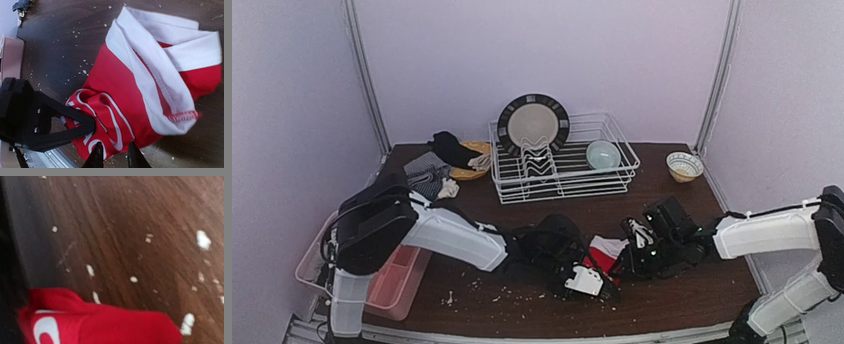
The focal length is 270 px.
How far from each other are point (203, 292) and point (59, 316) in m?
0.05

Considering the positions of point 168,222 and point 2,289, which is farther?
point 168,222

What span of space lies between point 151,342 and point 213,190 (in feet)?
0.21

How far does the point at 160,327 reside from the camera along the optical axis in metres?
0.08

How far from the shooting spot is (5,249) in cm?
9.1

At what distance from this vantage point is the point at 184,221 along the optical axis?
104mm

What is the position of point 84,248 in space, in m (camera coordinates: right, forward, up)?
(-0.014, 0.128, 0.006)

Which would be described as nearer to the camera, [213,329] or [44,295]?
[213,329]

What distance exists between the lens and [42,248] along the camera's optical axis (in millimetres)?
144

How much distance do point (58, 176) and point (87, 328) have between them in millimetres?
108

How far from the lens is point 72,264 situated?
130 millimetres

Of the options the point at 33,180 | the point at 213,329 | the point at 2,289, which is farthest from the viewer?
the point at 33,180

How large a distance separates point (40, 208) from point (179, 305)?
9.9cm

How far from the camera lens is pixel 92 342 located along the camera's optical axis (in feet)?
0.23

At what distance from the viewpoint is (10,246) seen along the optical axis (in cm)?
9.3

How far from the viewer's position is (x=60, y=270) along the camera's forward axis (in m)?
0.13

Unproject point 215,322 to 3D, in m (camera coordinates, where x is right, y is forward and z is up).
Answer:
(0.038, 0.090, -0.022)

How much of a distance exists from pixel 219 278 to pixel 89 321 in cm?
5.1

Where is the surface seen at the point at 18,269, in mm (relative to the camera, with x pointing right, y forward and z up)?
(-36, 97, -3)

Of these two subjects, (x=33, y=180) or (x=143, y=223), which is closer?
(x=143, y=223)

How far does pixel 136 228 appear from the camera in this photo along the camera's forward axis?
0.12 m

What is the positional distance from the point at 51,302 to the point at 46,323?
28 mm

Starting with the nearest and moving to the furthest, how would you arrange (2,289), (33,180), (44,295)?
(2,289) → (44,295) → (33,180)
